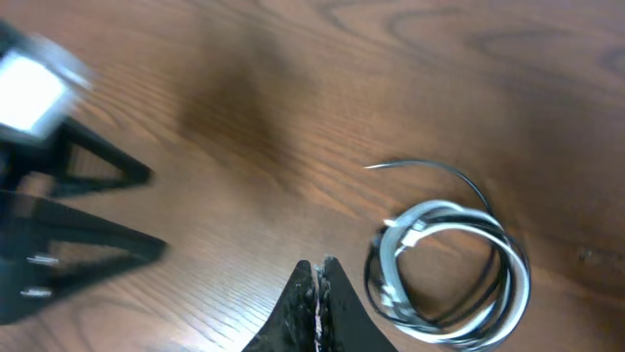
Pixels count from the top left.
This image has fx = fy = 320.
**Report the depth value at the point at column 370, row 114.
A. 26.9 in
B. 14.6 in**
B

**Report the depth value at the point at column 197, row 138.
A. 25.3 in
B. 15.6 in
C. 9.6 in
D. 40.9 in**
B

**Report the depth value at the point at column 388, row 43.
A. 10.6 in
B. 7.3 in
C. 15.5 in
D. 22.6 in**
C

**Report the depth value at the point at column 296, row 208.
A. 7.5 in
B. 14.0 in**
B

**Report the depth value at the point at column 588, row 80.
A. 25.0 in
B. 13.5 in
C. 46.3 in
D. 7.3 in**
B

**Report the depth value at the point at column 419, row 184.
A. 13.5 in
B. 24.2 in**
A

